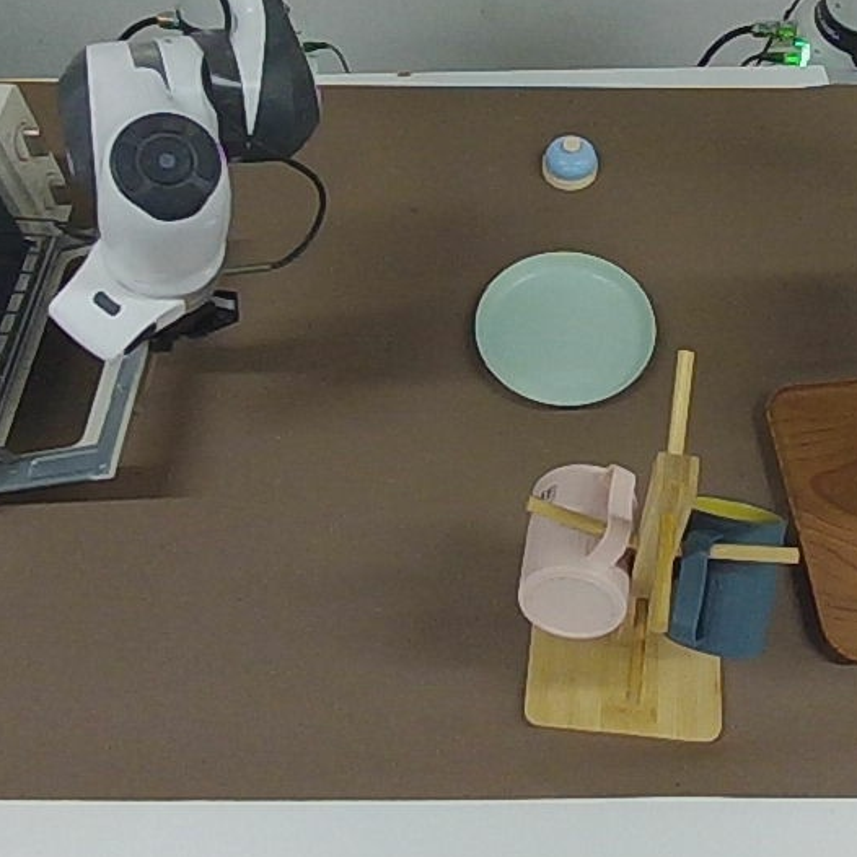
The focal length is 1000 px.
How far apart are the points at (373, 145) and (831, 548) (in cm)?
67.2
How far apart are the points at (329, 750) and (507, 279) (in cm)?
47.7
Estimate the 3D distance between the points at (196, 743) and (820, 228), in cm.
79.4
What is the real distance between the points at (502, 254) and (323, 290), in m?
0.20
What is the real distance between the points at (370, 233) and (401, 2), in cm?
93.0
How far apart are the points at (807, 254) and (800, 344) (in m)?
0.12
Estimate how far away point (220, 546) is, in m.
0.90
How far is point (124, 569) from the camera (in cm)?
88.4
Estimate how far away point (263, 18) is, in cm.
72.8
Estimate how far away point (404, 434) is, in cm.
96.5
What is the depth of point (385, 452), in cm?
95.5
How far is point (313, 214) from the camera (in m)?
1.12
